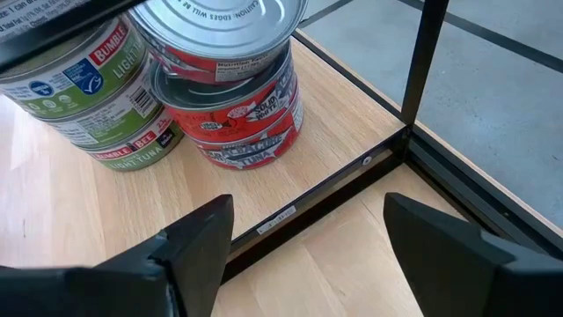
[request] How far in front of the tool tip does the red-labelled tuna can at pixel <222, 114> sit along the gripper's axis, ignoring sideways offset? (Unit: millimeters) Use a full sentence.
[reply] The axial distance from the jaws to the red-labelled tuna can at pixel <222, 114> is 62 millimeters.
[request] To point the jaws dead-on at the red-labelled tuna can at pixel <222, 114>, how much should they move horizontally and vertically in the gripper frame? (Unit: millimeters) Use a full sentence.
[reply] The in-plane displacement from the gripper axis to the red-labelled tuna can at pixel <222, 114> amounts to 42 millimeters left and 24 millimeters up.
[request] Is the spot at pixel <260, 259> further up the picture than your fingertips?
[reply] No.
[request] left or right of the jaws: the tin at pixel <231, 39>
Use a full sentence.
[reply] Aligning the TCP with the tin at pixel <231, 39> requires a shift to the left.
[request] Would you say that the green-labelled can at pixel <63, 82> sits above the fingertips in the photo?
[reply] Yes.
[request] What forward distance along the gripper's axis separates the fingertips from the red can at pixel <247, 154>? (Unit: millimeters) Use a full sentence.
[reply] Only counting the approach direction, the red can at pixel <247, 154> is forward of the fingertip plane by 82 millimeters.
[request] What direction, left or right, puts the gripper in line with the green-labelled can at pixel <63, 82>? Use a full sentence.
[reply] Relative to my fingers, the green-labelled can at pixel <63, 82> is on my left.
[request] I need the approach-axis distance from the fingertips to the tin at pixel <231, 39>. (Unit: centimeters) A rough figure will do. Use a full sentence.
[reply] For the fingertips to be even with the tin at pixel <231, 39>, the arm must advance 5 centimeters.
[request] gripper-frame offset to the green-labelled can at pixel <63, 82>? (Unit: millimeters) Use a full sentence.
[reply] The hand-frame displacement from the fingertips to the green-labelled can at pixel <63, 82> is 136 millimeters left, 40 millimeters up and 73 millimeters forward.
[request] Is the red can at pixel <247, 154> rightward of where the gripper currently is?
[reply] no
